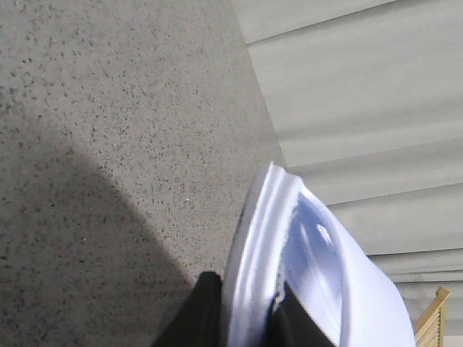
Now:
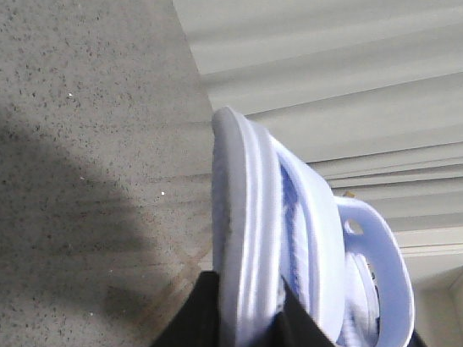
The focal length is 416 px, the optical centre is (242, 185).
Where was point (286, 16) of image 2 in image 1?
[372, 116]
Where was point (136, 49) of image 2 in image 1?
[237, 153]
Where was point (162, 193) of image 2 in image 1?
hidden
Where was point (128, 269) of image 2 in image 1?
out of view
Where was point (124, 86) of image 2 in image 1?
[226, 186]
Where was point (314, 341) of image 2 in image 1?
on the gripper
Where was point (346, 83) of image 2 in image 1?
[435, 176]
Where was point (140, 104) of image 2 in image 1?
[238, 201]
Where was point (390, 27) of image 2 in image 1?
out of view
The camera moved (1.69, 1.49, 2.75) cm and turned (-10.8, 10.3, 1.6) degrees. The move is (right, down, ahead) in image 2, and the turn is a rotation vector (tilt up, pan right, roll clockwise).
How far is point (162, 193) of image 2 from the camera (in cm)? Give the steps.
Same point in image 1: hidden, so can't triangulate
Estimated depth: about 48.3 cm
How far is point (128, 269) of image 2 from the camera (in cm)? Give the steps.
Same point in image 1: out of view, so can't triangulate
Estimated depth: about 37.6 cm
